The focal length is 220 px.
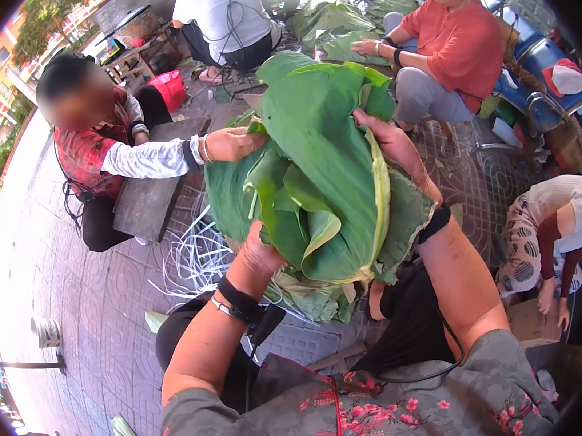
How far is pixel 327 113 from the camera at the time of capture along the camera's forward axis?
220 millimetres

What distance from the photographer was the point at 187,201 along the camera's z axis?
965 mm

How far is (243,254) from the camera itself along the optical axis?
303mm

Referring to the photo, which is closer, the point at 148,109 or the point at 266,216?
the point at 266,216

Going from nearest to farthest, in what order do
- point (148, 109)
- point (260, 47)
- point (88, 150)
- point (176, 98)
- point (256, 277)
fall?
point (256, 277) → point (88, 150) → point (148, 109) → point (260, 47) → point (176, 98)

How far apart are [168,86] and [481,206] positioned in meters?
1.885

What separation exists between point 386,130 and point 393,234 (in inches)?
4.69

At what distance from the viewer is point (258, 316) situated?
30.4 cm

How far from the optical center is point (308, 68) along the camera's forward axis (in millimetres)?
226

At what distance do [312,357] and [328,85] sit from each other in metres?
0.843

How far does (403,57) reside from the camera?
1.802ft

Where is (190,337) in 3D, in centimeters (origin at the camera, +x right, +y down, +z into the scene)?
(-14.1, 16.9, 25.8)

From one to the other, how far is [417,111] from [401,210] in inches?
24.49

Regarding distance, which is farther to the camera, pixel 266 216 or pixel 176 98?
pixel 176 98

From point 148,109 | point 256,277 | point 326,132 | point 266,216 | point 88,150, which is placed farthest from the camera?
point 148,109

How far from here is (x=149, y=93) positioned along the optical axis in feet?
2.312

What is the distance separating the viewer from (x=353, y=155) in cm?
21.7

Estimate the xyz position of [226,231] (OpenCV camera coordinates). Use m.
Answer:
(-0.143, 0.030, 0.483)

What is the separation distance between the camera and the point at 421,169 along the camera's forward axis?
0.232m

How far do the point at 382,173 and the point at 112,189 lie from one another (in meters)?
0.934

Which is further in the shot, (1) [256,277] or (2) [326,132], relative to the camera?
(1) [256,277]

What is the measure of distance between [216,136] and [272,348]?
0.754 metres

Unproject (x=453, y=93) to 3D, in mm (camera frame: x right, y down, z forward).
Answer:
(603, -459, 561)
